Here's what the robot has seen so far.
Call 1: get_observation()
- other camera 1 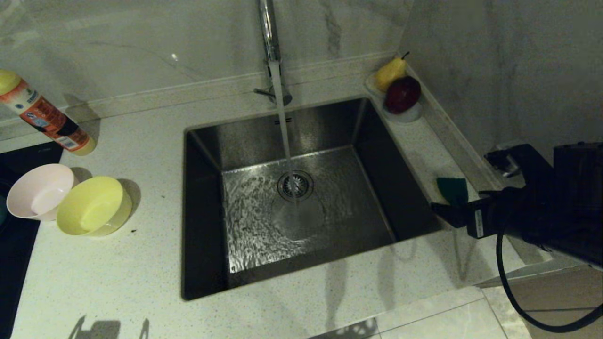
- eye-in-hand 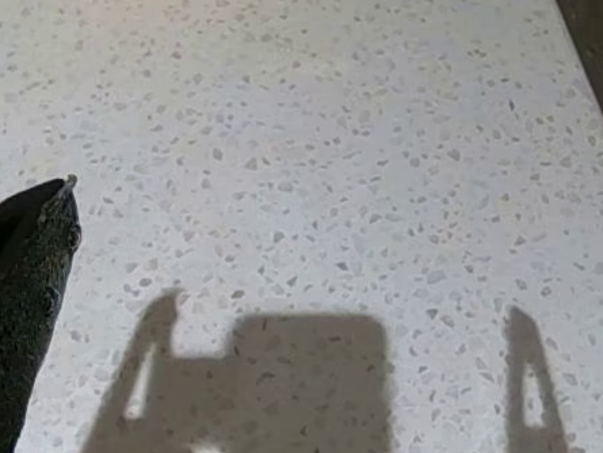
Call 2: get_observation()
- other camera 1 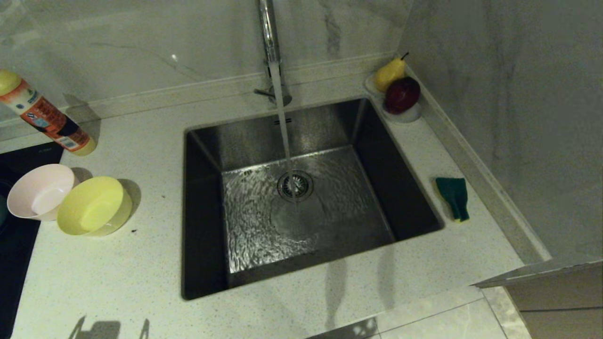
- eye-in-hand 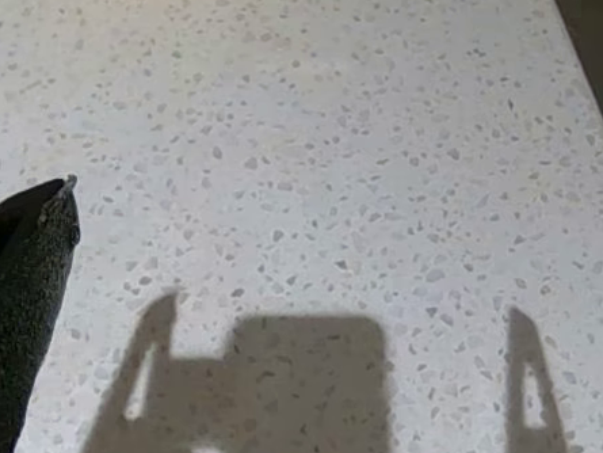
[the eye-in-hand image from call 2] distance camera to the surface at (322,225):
295mm
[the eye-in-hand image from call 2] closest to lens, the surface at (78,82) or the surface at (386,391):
The surface at (386,391)
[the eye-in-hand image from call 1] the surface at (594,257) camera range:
288mm
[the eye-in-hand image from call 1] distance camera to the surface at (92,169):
305mm
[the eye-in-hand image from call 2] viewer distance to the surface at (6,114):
316mm
